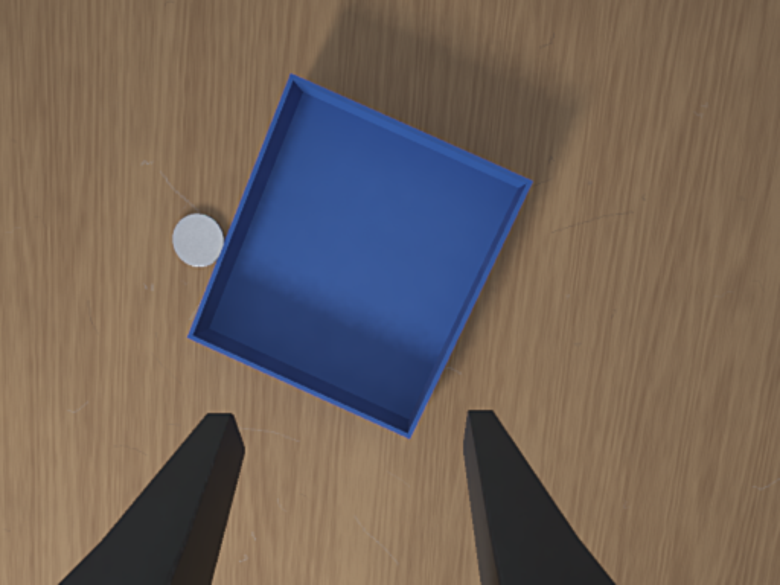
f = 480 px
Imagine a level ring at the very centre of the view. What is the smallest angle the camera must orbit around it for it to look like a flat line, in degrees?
~82 deg
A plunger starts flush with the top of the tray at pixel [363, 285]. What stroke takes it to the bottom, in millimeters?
~14 millimetres
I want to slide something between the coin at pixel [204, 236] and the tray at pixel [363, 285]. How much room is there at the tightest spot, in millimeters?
~5 millimetres
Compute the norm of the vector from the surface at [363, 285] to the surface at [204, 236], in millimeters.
~65 millimetres
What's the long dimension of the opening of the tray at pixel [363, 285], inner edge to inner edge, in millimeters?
~99 millimetres
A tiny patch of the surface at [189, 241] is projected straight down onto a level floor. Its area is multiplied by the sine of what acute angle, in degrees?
~90 deg
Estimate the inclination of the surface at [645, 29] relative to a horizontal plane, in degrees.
~0 deg
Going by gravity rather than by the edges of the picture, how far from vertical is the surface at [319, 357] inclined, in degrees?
~90 deg
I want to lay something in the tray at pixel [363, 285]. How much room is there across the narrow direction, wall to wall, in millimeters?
~88 millimetres
